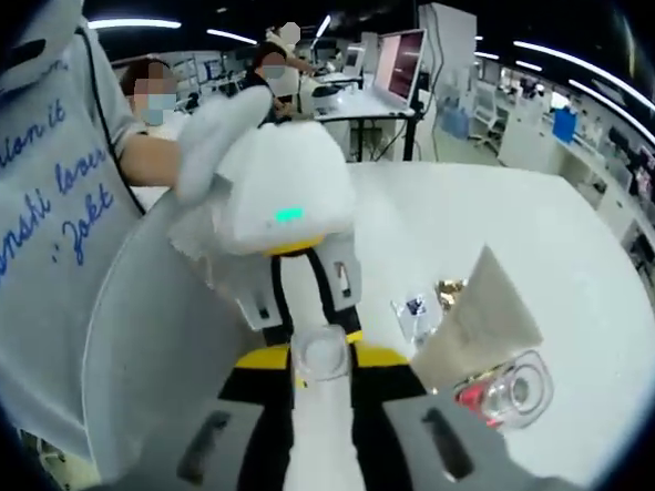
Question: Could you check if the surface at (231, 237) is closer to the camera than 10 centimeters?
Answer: yes

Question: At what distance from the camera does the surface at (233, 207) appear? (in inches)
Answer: 3.2 inches

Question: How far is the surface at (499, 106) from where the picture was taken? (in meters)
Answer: 2.014 meters

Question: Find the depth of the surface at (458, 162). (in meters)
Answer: 2.174 meters

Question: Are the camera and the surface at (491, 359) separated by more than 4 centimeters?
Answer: yes

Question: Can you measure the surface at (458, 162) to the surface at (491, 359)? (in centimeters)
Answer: 267.5 centimeters

